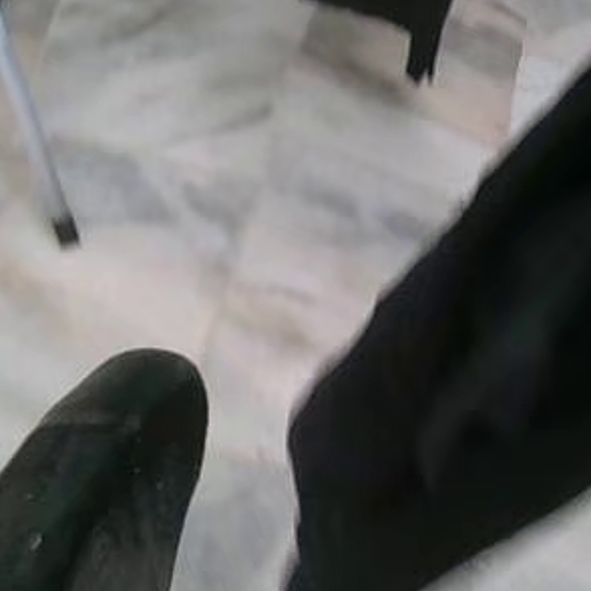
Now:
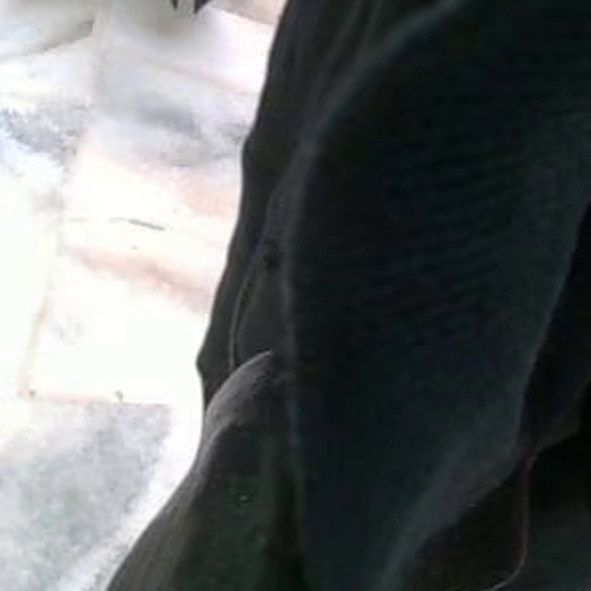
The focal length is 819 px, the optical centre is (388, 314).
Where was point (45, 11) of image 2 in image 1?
[229, 96]
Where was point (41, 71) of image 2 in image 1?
[221, 149]
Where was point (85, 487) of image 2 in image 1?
[222, 539]
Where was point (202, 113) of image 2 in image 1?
[361, 199]
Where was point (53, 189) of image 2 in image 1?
[220, 256]
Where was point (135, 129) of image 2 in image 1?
[299, 208]
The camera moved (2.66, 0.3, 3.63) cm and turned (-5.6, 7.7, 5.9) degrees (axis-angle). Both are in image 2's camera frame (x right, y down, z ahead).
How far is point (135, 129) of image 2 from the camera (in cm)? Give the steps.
Match in image 1: (299, 208)
Lens distortion: small
Corrected for the turn = (299, 208) rotated by (5.6, -7.7, -5.9) degrees = (168, 138)
Shift in x = 168 - 135 = 33 px
Pixels from centre = 168 - 388 = -220 px
Depth = (focal length * move right - pixels from centre * move ahead) / shift = (819 * 2.66 - (-220) * 3.63) / 33 = (2178.54 - (-798.6)) / 33 = 2977.14 / 33 = 90.2 cm
